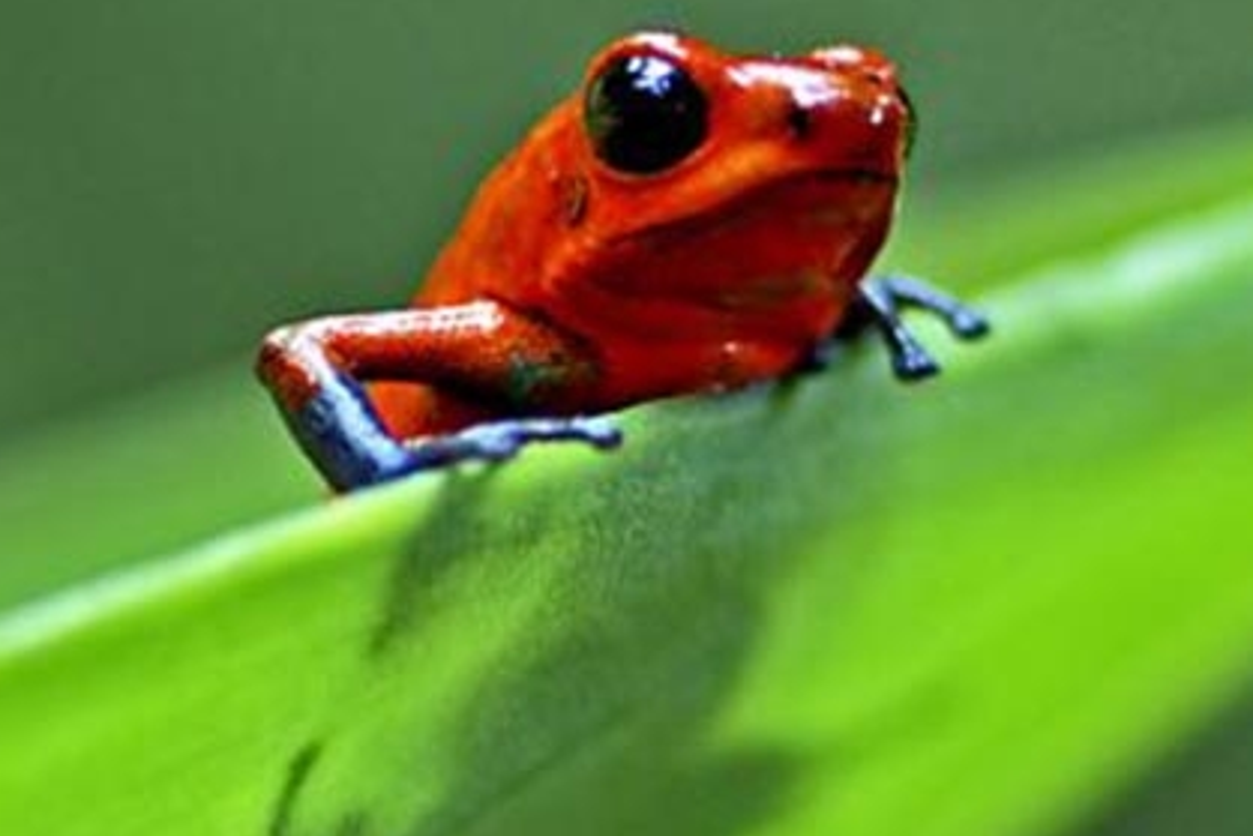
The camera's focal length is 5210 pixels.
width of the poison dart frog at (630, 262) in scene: 0.3 in
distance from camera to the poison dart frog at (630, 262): 4.5 in
